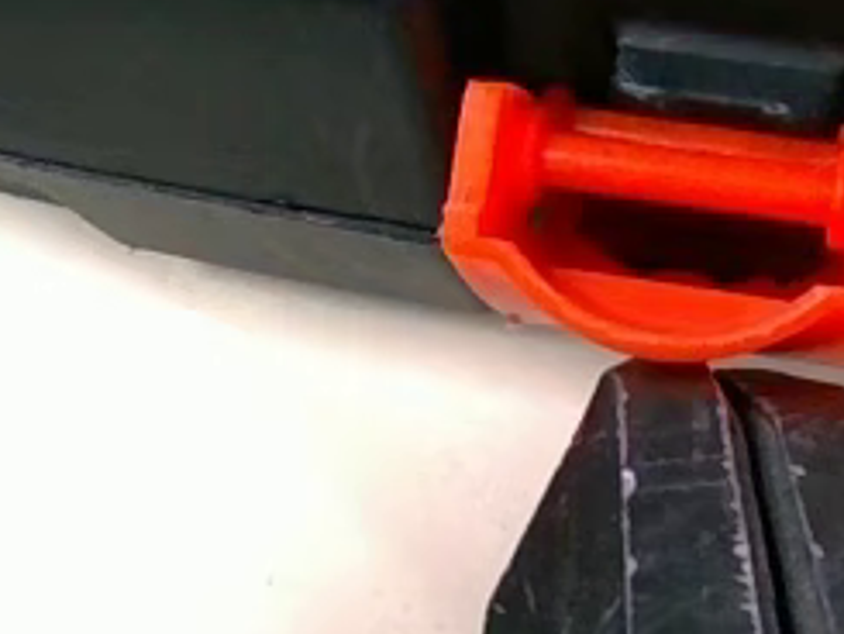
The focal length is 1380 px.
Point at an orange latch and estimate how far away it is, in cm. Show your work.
Position in the image: (604, 260)
Edge pixels: (656, 360), (687, 120)
Size in pixels = sqrt((687 - 656)^2 + (360 - 120)^2) = 242 px
True size: about 1.5 cm
Depth = focal length * true size / size in pixels = 1380 * 1.5 / 242 = 8.6 cm
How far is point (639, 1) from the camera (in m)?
0.074
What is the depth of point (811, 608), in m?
0.068
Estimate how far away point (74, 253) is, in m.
0.134
